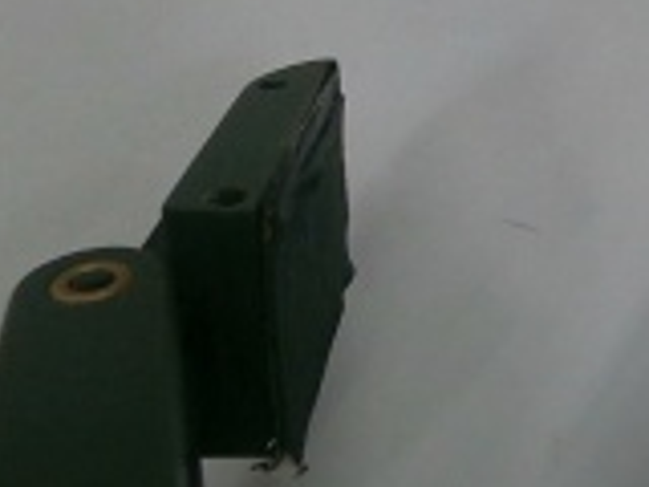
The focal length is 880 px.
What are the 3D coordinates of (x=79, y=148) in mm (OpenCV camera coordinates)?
(-35, -14, 135)

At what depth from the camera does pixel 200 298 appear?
0.262 feet

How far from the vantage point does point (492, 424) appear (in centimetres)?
12.7

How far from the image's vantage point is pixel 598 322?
131mm

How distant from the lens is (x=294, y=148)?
0.286 feet

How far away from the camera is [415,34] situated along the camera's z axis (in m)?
0.141

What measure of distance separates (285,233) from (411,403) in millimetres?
53

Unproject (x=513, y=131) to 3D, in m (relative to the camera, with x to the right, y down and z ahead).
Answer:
(0.030, -0.018, 0.138)

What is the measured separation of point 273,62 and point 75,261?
66 mm

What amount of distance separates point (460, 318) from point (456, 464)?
0.020 meters

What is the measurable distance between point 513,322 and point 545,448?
0.018 metres

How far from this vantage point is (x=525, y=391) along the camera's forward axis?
0.421 feet

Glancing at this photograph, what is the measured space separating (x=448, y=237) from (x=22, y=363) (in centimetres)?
7.5

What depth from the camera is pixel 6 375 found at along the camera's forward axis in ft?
0.228

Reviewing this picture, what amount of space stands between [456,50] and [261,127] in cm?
6.1

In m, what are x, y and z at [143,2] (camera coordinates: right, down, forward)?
(-0.028, -0.038, 0.141)

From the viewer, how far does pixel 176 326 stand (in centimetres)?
7.5

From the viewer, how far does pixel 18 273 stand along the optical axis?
5.12 inches
